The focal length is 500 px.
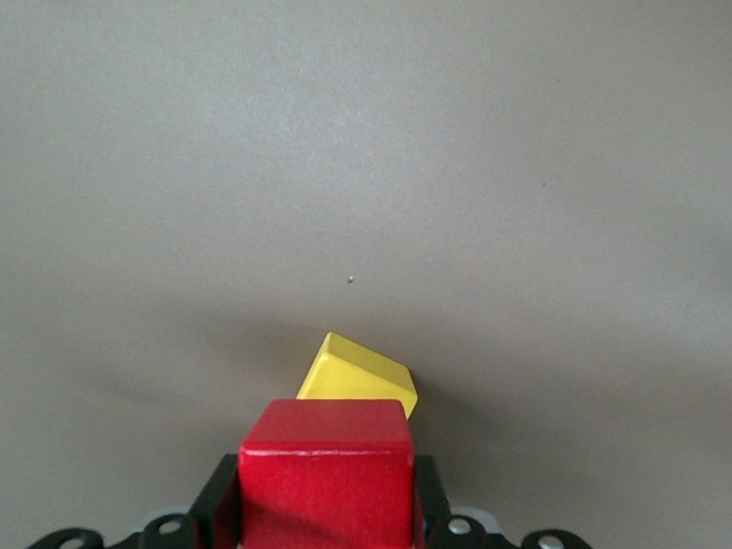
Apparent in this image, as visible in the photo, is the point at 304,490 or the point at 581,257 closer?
the point at 304,490

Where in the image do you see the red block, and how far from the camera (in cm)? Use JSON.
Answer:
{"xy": [327, 491], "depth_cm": 13.4}

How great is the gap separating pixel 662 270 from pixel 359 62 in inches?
7.80

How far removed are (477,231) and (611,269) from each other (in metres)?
0.077

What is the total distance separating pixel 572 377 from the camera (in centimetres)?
28.0

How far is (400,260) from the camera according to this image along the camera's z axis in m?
0.271

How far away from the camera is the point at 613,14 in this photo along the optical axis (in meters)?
0.261

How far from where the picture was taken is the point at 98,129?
260mm

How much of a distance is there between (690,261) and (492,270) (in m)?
0.109

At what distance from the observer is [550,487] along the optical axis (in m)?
0.286

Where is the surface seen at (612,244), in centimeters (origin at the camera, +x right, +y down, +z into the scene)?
(13.4, -1.6, 27.3)

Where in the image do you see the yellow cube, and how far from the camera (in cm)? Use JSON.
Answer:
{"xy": [358, 379], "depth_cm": 22.7}

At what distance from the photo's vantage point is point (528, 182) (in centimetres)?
26.8

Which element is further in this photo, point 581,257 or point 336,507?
point 581,257

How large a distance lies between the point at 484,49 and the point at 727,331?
0.205 meters

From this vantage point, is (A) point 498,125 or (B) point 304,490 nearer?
(B) point 304,490

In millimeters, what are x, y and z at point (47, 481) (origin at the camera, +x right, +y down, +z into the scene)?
(-183, 119, 278)

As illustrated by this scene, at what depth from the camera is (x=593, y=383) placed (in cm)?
28.1

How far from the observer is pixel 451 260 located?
0.891 ft
